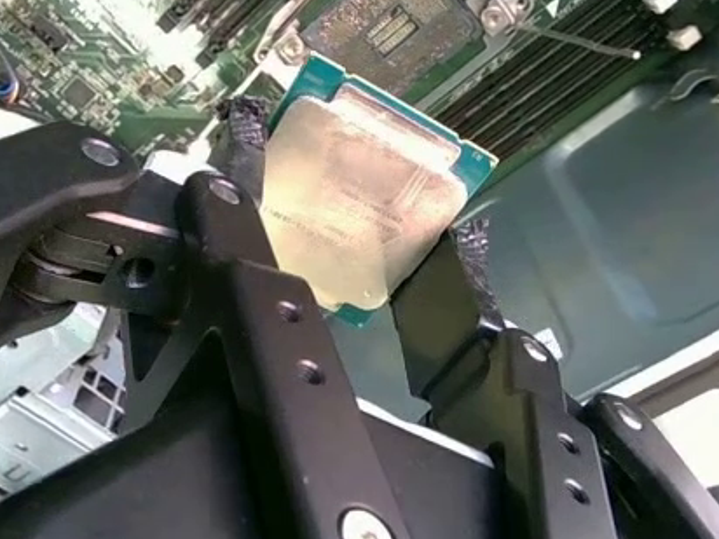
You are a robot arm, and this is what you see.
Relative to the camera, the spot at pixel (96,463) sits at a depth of 62 millimetres.
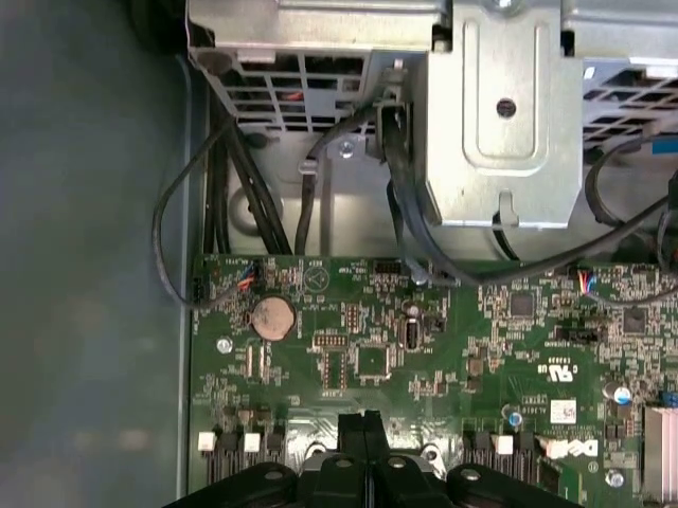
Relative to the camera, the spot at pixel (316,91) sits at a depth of 162 millimetres.
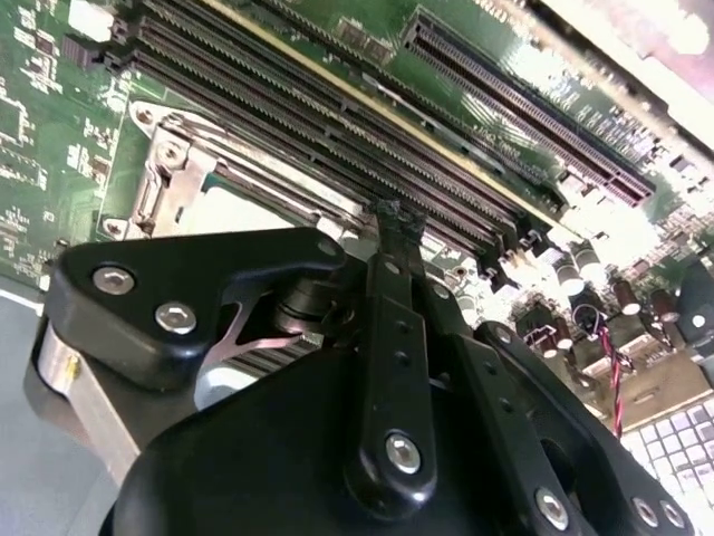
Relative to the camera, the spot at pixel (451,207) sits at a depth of 154 millimetres.
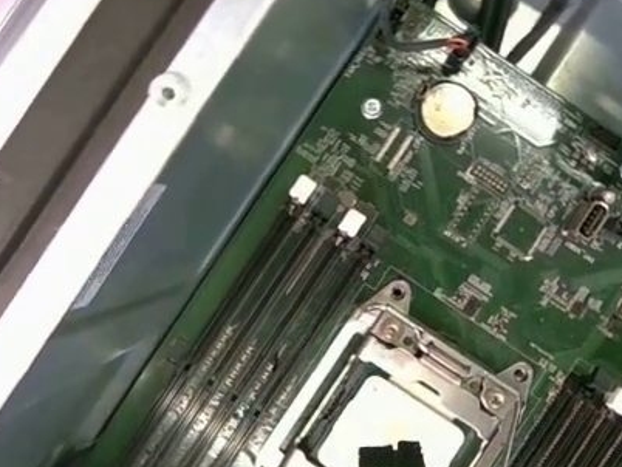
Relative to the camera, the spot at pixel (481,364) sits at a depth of 225 millimetres.
